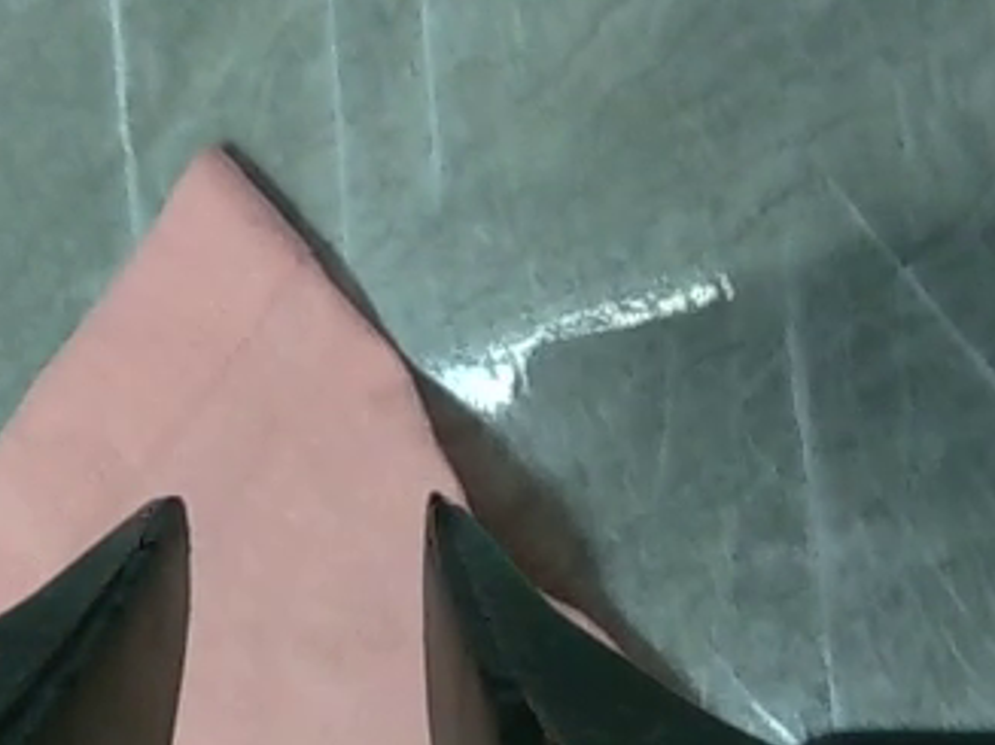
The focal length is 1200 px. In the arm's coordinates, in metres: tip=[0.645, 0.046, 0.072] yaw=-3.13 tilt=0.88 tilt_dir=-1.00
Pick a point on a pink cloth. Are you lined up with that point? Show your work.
Pink cloth: pixel (220, 384)
Going straight down, the gripper lands at: (475, 457)
Offset right in the image: about -0.050 m
Offset up in the image: about 0.008 m
Image right, in the arm's axes = (cos(yaw), sin(yaw)) = (cos(-3.13), sin(-3.13)) = (-1.000, -0.012)
Image up, in the arm's axes = (-sin(yaw), cos(yaw)) = (0.012, -1.000)
Move = offset right * image right + offset up * image up = -0.050 * (-1.000, -0.012) + 0.008 * (0.012, -1.000) = (0.050, -0.007) m
New position = tip + move = (0.645, 0.046) + (0.050, -0.007) = (0.695, 0.039) m
Distance to move = sqrt(0.050^2 + (-0.007)^2) = 0.050 m
Lined up (within 0.02 m)? 0.050 >= 0.02, so no
